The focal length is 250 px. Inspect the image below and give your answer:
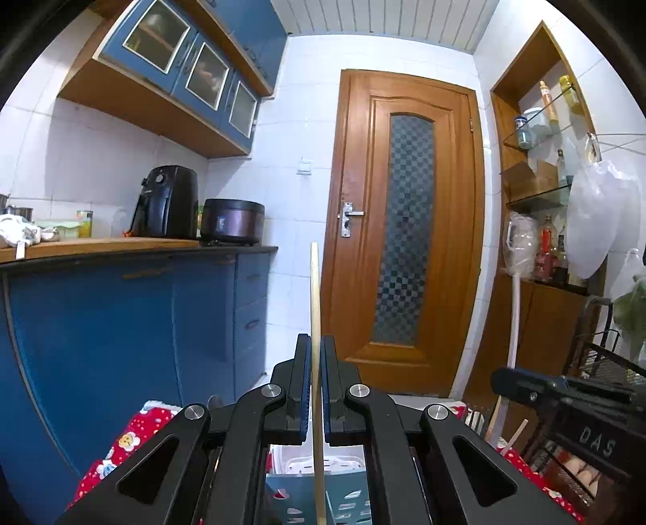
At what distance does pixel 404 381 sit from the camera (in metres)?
1.290

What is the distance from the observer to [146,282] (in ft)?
1.636

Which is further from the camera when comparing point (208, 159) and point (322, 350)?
point (208, 159)

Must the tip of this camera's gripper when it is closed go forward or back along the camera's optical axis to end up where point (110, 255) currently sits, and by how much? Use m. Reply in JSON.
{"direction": "forward", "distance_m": 0.243}

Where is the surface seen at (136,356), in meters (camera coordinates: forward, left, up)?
(0.466, 0.442, -0.195)

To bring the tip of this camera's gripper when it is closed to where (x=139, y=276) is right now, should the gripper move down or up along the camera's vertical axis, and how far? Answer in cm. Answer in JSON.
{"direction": "up", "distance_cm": 3.4}

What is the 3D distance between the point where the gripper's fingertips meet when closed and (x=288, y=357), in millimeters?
1374

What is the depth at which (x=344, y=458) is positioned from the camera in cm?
26.0

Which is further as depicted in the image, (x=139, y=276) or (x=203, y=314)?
(x=203, y=314)

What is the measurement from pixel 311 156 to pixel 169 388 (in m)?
1.259

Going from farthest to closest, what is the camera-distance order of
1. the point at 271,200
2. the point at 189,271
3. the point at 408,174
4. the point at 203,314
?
1. the point at 271,200
2. the point at 408,174
3. the point at 203,314
4. the point at 189,271

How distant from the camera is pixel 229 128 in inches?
40.02

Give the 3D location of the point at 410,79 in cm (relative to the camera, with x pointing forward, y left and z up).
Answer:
(107.9, -56.1, 119.4)

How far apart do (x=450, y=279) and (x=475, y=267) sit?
16.7 cm

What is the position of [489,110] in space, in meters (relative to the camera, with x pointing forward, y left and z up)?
(0.976, -1.034, 1.000)

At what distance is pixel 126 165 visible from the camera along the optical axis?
2.497 feet

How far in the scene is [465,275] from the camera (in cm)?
117.9

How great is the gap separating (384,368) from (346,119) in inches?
55.26

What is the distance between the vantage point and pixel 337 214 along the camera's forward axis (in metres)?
1.250

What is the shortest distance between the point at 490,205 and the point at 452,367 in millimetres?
948

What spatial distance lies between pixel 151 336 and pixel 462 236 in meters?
1.405

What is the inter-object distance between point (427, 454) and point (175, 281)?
2.304 feet

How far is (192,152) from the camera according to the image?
1.178 m

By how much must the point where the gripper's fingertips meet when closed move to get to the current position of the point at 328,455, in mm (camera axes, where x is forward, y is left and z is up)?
(134, -14, -198)

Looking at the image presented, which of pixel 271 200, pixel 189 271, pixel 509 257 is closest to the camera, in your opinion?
pixel 189 271

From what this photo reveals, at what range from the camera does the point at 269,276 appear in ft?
4.509

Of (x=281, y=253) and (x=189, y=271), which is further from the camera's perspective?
(x=281, y=253)
